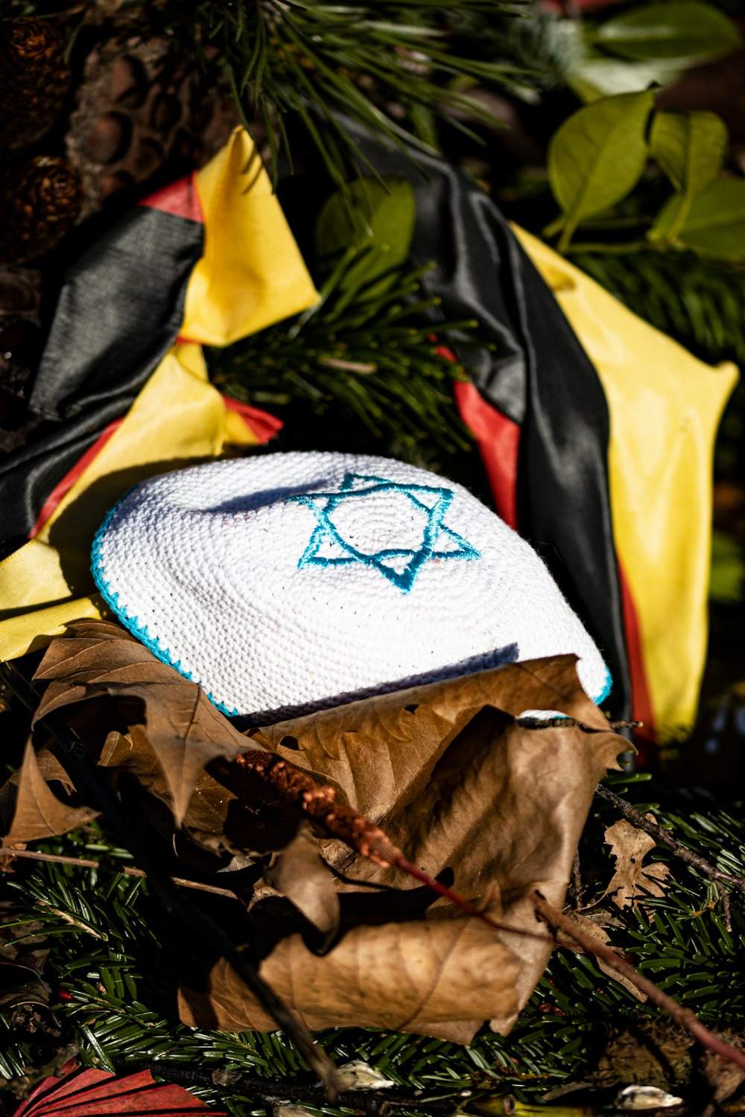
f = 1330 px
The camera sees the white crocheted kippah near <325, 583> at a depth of 0.406 metres.
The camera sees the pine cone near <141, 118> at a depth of 0.504 metres.
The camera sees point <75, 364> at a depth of 0.487 metres.
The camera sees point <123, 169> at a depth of 0.508 metres.
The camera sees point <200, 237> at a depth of 0.507 metres.
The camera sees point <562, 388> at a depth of 0.561 metres.
